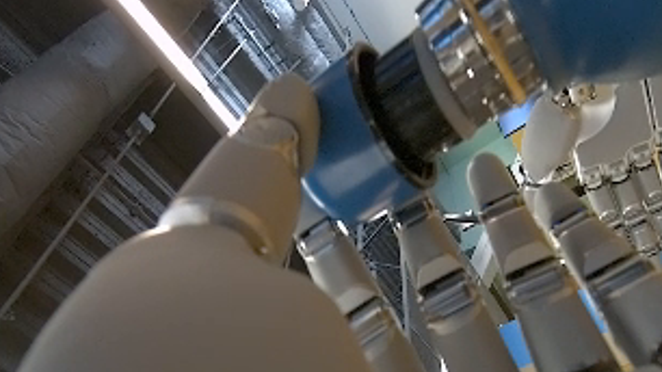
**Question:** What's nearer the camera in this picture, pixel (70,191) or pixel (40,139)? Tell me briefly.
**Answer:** Pixel (40,139) is nearer.

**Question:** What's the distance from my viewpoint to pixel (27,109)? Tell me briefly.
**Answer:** Around 2.35 meters.

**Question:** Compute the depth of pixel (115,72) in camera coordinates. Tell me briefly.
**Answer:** It's 2.98 meters away.

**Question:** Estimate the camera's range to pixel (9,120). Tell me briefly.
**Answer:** I'd estimate 2.24 meters.

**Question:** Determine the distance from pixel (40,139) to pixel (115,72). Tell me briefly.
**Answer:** Around 0.78 meters, point to point.

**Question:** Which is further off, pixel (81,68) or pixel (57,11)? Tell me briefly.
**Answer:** Pixel (57,11) sits farther back.

